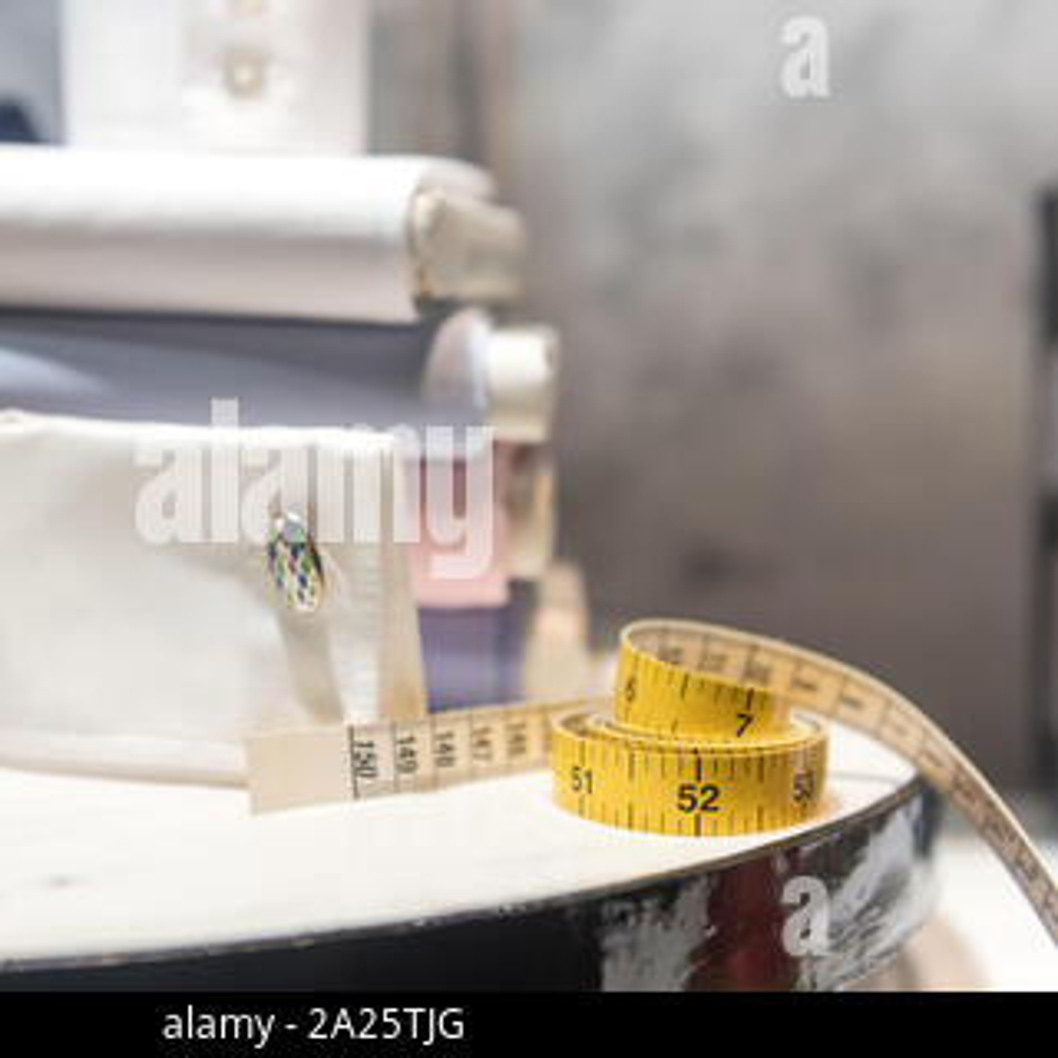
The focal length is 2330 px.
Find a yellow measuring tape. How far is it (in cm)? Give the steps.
Pixel: (689, 745)
Opposite edges: (553, 732), (824, 755)
Size in the image = √((824 − 553)² + (755 − 732)²) = 272 px
Actual size ≈ 5.8 cm
Distance = focal length × actual size / size in the image = 2330 × 5.8 / 272 = 49.7 cm
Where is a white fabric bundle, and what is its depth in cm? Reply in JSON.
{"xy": [87, 229], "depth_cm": 56.5}
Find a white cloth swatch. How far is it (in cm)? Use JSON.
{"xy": [153, 606], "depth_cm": 53.7}
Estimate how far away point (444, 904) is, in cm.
44.8
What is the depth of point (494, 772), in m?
0.529
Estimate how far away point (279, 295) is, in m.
0.568
